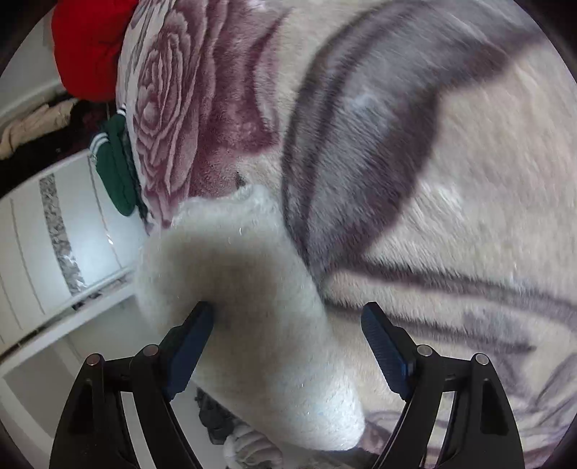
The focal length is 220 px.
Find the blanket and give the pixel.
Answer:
(451, 180)

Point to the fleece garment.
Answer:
(245, 289)

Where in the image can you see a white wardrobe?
(54, 253)

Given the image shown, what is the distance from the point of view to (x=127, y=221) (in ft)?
3.846
